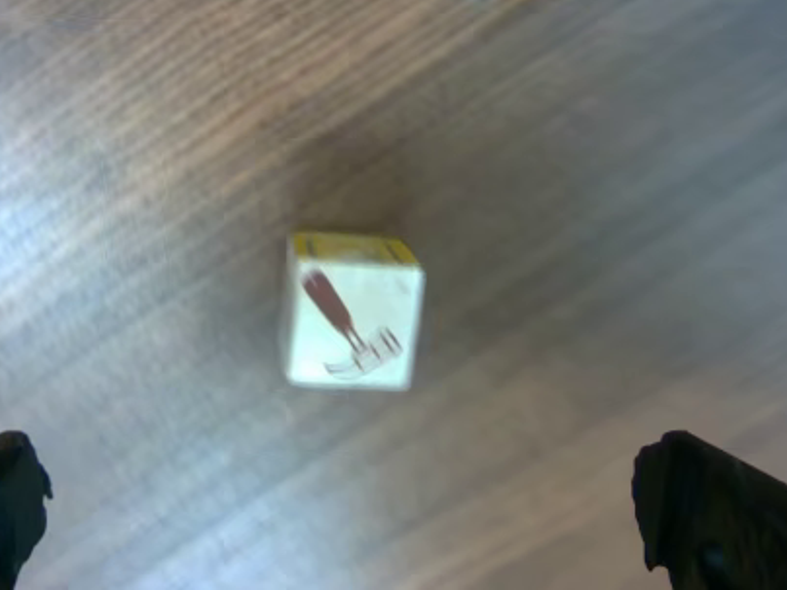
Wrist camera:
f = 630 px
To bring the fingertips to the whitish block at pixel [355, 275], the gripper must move 0.002 m right, 0.002 m up and 0.055 m forward.
